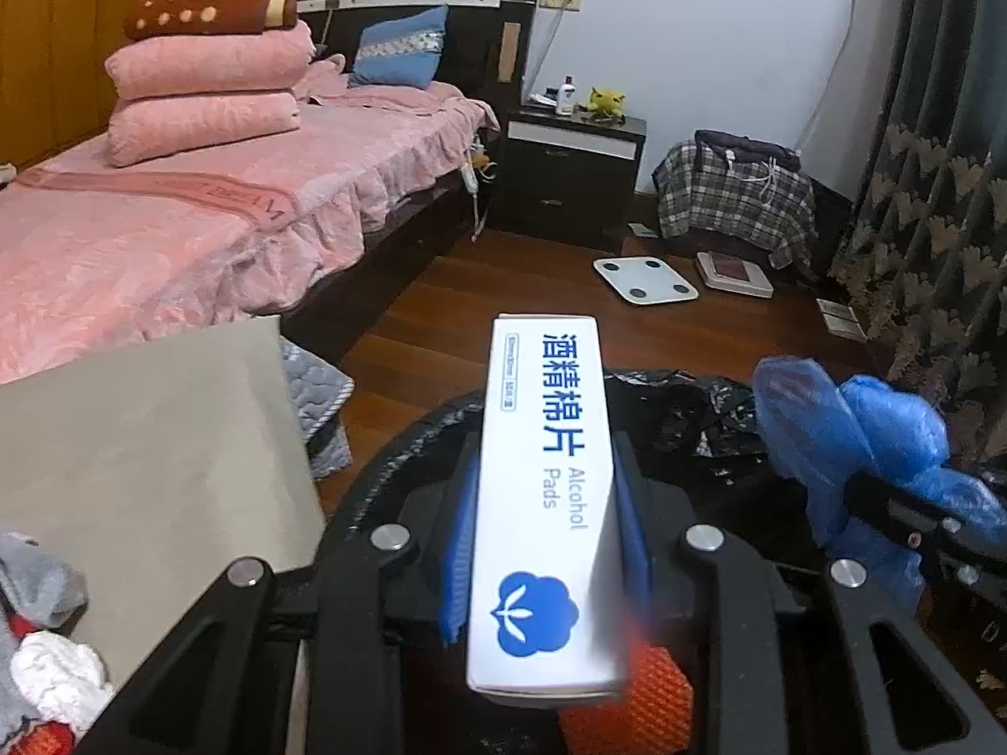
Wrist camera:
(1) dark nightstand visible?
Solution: yep
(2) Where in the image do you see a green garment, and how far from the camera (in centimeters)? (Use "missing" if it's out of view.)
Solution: missing
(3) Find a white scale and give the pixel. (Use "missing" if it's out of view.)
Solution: column 647, row 279
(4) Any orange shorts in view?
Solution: nope
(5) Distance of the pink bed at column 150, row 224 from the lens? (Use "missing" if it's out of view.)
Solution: 62.8 cm
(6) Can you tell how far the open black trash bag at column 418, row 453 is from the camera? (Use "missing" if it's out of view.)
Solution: 27.9 cm
